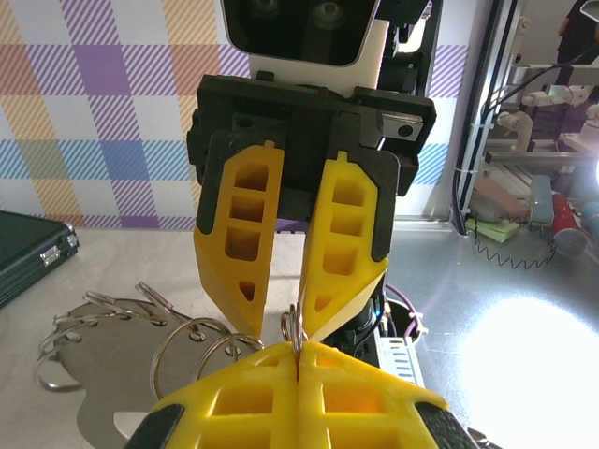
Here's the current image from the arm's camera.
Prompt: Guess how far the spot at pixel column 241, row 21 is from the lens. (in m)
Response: That's 0.116 m.

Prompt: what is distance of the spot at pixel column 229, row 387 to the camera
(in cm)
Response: Its depth is about 7.2 cm.

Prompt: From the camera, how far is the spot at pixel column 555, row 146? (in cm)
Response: The depth is 114.5 cm.

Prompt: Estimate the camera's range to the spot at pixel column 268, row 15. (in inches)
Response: I'd estimate 4.4 in.

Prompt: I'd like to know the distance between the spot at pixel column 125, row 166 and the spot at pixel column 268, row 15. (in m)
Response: Approximately 0.753 m.

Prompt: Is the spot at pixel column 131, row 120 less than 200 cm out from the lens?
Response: yes

